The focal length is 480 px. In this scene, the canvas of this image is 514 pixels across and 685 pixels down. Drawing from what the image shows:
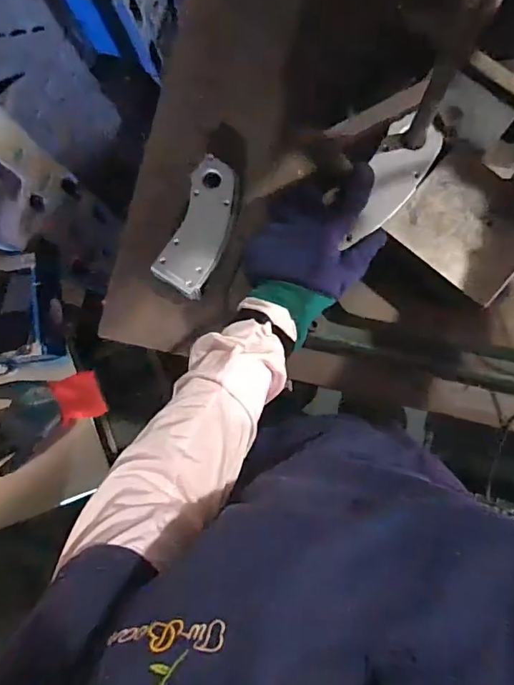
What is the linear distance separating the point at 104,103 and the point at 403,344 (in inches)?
29.42

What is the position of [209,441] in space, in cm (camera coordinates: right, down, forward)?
(-3.6, 7.5, 37.0)

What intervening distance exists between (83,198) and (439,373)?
0.59 m

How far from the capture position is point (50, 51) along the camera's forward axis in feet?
2.54

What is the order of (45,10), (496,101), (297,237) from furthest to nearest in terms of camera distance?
(45,10) → (496,101) → (297,237)

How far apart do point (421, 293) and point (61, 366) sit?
0.55 metres

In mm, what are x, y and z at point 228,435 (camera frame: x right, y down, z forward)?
(-22, 73, 385)

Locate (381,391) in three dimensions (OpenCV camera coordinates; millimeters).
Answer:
(159, 62, 617)

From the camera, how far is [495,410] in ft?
1.98

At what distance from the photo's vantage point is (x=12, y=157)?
0.62 metres

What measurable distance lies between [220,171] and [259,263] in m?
0.22

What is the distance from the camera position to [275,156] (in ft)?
2.05

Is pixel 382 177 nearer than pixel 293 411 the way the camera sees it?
Yes

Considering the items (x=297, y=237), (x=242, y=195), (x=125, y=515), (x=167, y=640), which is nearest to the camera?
(x=167, y=640)

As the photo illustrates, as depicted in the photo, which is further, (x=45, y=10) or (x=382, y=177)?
(x=45, y=10)

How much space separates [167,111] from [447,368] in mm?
489

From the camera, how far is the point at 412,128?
479 mm

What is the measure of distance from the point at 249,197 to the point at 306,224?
18.6cm

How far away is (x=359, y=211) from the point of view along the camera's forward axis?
0.48 m

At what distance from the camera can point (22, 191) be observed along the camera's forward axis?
25.93 inches

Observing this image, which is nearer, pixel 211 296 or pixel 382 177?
pixel 382 177

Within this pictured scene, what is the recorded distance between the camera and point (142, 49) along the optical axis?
0.85m

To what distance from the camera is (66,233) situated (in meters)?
0.76
